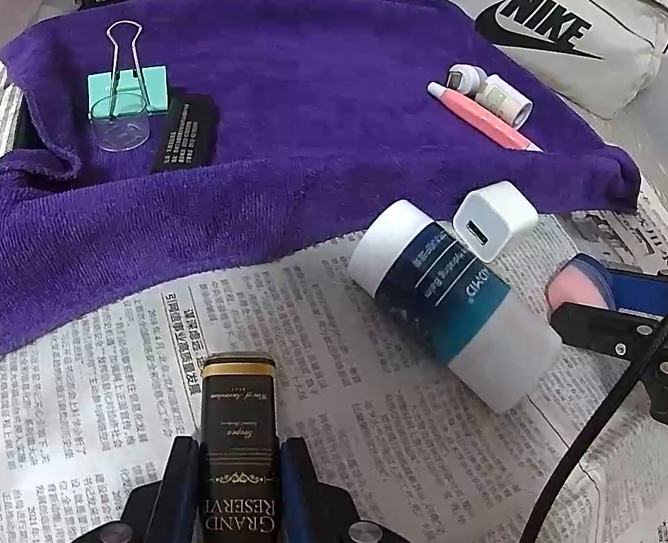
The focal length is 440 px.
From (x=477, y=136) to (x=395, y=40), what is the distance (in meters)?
0.13

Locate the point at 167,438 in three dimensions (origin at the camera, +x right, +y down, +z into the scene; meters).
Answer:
(-0.048, 0.049, 0.114)

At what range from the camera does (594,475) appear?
0.14 meters

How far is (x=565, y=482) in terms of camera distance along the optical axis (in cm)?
13.2

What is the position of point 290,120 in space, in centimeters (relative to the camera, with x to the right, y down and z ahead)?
(-1.9, -7.9, 21.7)

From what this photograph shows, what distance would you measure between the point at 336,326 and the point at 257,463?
0.197 feet

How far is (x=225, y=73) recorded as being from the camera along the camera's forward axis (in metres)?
0.24

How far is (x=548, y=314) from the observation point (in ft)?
0.61

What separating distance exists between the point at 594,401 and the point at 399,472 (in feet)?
0.34

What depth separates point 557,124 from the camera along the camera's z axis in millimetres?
274

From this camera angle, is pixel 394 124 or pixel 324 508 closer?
pixel 324 508

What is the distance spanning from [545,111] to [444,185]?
17.3 centimetres

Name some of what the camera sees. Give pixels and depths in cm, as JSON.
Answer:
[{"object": "black lighter", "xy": [239, 472], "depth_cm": 10.4}]

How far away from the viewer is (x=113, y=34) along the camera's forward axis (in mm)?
229

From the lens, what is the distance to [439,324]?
140mm

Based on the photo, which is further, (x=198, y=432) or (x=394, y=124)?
(x=394, y=124)

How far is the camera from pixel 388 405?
0.14 m

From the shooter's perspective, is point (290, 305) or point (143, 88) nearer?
point (290, 305)
